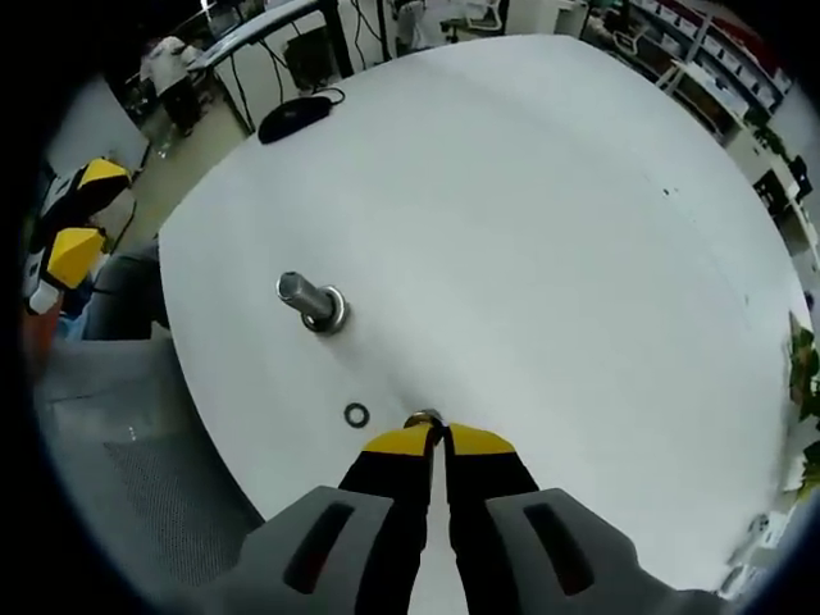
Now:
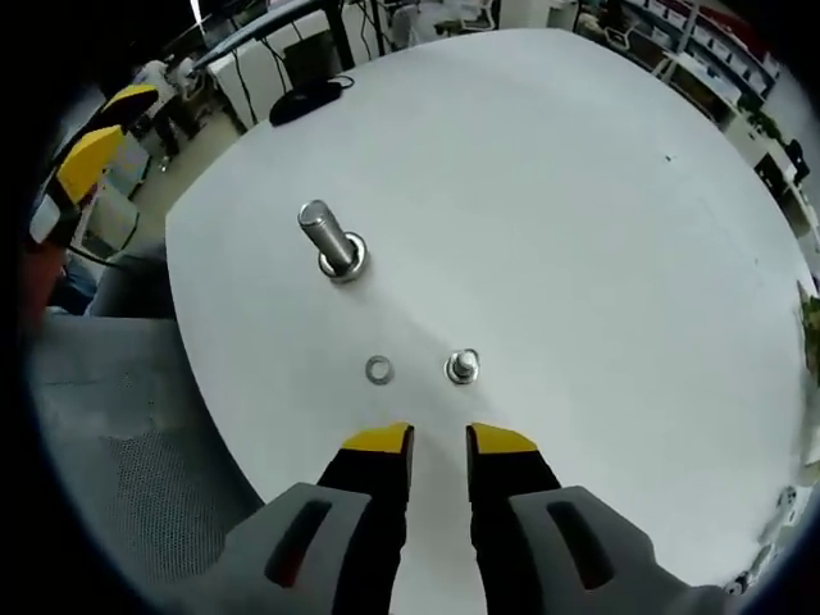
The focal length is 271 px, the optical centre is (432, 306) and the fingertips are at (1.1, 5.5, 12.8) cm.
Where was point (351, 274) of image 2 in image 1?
[333, 327]
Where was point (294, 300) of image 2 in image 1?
[280, 345]
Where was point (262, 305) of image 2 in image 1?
[251, 346]
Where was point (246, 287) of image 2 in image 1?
[236, 326]
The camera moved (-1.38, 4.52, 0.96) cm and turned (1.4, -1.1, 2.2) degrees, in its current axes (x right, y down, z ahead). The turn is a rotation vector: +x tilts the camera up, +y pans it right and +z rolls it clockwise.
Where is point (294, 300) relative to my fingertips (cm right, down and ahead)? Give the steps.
Same point in image 1: (280, 345)
Lens distortion: too large to triangulate
Depth ≈ 18.9 cm
Right of the camera ≈ -10.7 cm
Down from the camera ≈ -0.4 cm
From the fingertips = (right, down, depth) − fingertips = (-10.7, -0.4, 18.9) − (1.1, 5.5, 12.8) = (-11.8, -5.9, 6.1) cm
If I closed now, would that point be between the fingertips? no
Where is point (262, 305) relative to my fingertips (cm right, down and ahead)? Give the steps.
Same point in image 1: (251, 346)
Lens distortion: too large to triangulate
Depth ≈ 19.0 cm
Right of the camera ≈ -14.0 cm
Down from the camera ≈ -0.1 cm
From the fingertips = (right, down, depth) − fingertips = (-14.0, -0.1, 19.0) − (1.1, 5.5, 12.8) = (-15.1, -5.6, 6.2) cm
If I closed now, would that point be between the fingertips? no
